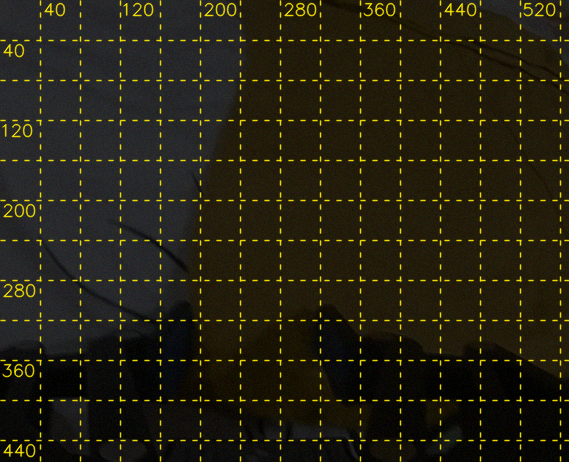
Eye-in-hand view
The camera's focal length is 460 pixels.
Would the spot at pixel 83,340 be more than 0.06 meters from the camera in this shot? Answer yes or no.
Yes.
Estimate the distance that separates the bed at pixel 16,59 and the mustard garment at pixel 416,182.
0.214 meters.
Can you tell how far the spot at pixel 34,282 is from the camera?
0.133 meters.
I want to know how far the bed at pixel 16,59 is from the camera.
0.191 meters.
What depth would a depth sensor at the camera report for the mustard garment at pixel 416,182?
0.227 meters.
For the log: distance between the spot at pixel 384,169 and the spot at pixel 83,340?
0.161 meters.
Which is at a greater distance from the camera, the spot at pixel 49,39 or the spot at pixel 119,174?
The spot at pixel 49,39.
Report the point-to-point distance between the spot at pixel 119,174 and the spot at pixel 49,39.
0.110 meters.
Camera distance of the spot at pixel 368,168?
0.221 meters.
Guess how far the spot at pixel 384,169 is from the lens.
0.225 meters.
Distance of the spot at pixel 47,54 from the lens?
0.201 meters.
